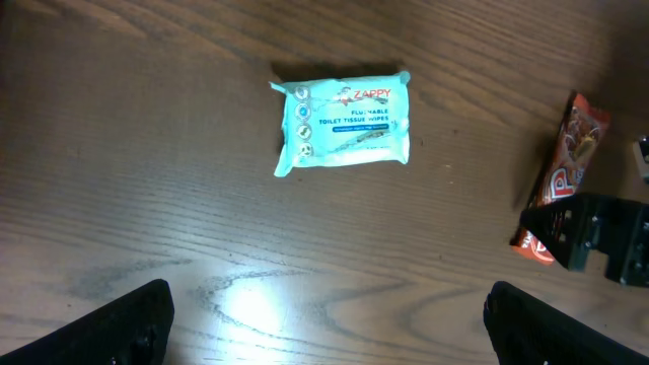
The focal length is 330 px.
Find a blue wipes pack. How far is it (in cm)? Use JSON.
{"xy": [346, 125], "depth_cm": 27.5}
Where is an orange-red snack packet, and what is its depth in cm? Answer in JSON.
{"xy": [586, 121], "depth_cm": 36.3}
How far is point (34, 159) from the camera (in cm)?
25.8
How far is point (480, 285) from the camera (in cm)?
37.2
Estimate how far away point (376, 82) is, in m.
0.28
